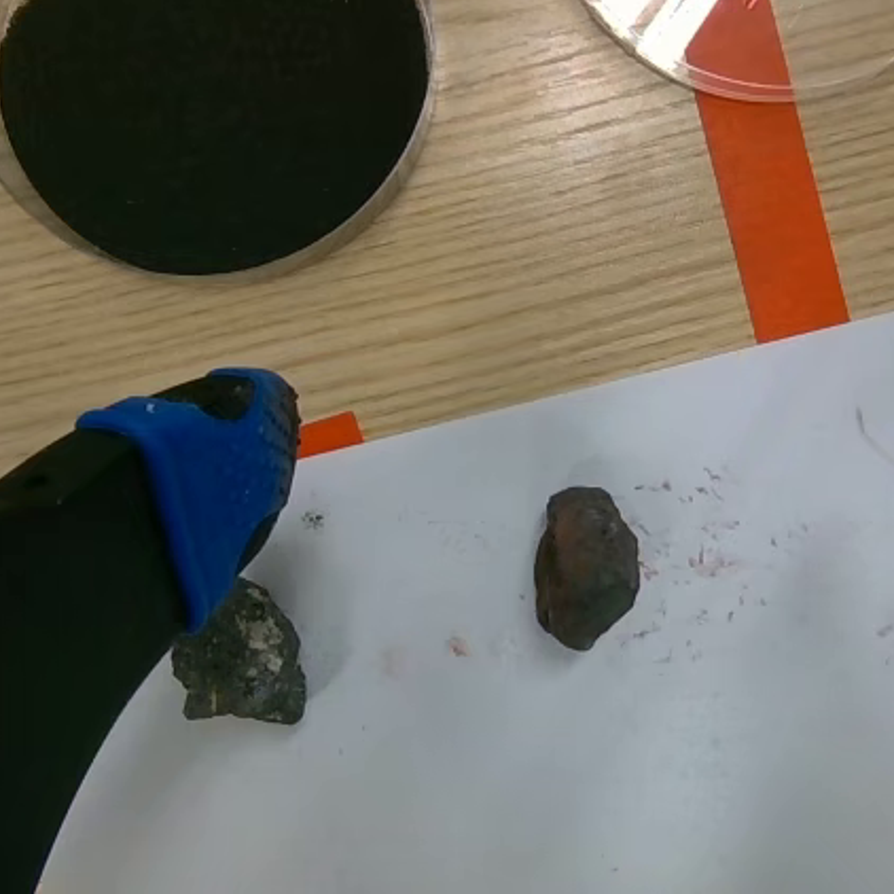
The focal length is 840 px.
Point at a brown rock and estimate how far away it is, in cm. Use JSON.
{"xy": [587, 549], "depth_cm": 15.0}
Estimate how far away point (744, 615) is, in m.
0.170
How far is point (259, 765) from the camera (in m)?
0.165
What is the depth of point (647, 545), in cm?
16.9
